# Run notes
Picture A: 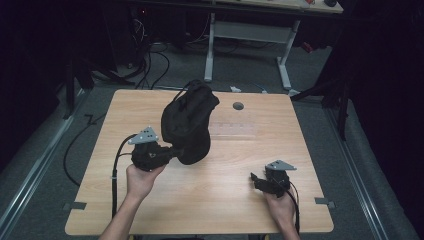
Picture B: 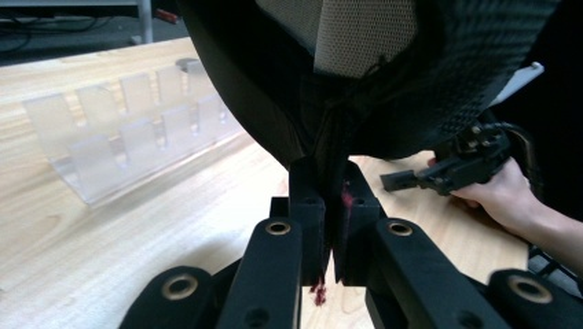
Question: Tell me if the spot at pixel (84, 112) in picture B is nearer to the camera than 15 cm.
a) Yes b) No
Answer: b

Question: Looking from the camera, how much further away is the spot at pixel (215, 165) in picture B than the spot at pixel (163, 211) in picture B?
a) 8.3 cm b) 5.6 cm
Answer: b

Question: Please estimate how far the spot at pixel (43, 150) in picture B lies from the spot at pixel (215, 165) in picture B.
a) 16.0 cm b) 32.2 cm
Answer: a

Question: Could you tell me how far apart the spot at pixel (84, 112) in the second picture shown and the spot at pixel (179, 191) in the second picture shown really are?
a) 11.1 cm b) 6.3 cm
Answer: a

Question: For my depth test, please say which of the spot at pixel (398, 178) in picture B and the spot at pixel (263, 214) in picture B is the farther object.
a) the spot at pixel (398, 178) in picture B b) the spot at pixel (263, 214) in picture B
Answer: a

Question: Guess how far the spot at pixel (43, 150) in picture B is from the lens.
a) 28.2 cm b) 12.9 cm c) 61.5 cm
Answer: a

